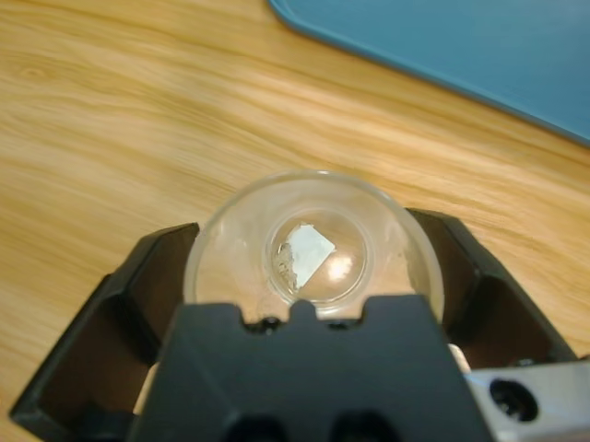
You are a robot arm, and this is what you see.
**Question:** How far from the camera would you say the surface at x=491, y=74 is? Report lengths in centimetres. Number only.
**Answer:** 13.9

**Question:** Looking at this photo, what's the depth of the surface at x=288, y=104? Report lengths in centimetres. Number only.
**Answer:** 15.5

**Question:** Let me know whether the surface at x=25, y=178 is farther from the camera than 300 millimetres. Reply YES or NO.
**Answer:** NO

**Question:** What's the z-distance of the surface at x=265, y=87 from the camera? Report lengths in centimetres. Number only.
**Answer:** 15.6

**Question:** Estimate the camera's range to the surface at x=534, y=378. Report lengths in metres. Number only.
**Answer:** 0.048

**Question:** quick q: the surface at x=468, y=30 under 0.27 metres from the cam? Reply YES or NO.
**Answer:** YES

